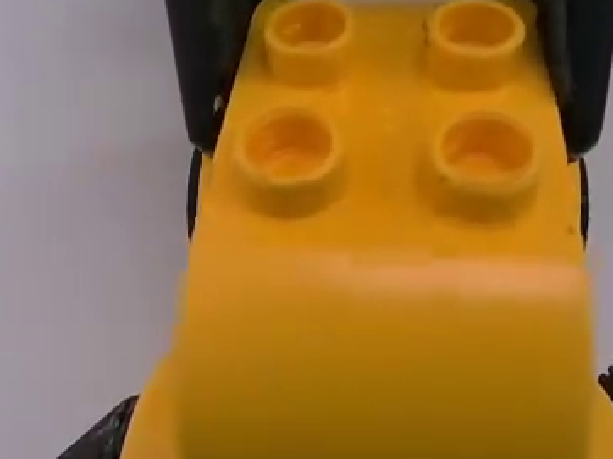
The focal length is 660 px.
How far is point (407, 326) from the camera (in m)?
0.055
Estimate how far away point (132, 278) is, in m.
0.120
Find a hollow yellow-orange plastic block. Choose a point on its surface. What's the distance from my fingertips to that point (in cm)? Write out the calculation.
Where the fingertips would meet: pixel (341, 436), depth ≈ 9.5 cm
Hollow yellow-orange plastic block: pixel (381, 342), depth ≈ 5.5 cm
Ahead = object depth - fingertip depth = 5.5 - 9.5 = -4.0 cm
Right of the fingertips ≈ 0.3 cm
Down from the fingertips ≈ -2.2 cm
Total distance = √(ahead² + right² + down²) = √((-4.0)² + 0.3² + (-2.2)²) = 4.6 cm
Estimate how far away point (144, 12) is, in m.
0.166
